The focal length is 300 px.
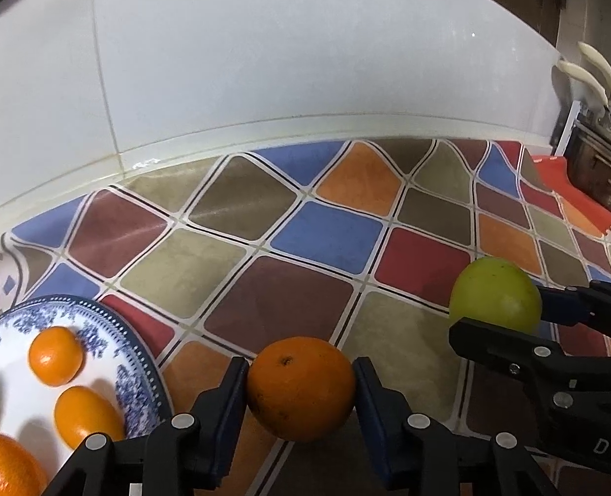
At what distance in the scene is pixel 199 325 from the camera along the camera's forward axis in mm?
158

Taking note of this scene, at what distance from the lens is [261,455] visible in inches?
4.20

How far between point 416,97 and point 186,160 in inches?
9.61

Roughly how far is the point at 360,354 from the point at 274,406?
70 mm

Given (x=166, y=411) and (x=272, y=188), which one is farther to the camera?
(x=272, y=188)

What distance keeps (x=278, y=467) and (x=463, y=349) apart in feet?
0.320

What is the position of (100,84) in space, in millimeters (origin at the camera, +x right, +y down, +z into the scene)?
(-149, -128, 162)

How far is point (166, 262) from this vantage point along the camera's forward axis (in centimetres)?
19.5

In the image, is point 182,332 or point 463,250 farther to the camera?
point 463,250

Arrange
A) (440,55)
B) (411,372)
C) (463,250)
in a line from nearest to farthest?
(411,372)
(463,250)
(440,55)

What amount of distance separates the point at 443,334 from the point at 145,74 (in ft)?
0.886

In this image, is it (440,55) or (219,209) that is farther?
(440,55)

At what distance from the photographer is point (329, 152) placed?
251 millimetres

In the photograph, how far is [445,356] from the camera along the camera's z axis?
0.488ft

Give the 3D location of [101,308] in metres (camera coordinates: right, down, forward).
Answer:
(-0.120, 0.032, 0.146)

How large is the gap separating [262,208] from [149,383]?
0.527 ft

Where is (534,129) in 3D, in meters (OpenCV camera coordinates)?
(0.415, -0.235, 0.405)

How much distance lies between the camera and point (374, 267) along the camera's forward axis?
19.9 cm

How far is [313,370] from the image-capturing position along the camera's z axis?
9.7cm

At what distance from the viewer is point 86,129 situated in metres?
0.176

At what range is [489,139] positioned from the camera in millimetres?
339

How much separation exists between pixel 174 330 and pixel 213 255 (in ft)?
0.208

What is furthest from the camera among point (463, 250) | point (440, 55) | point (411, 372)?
point (440, 55)
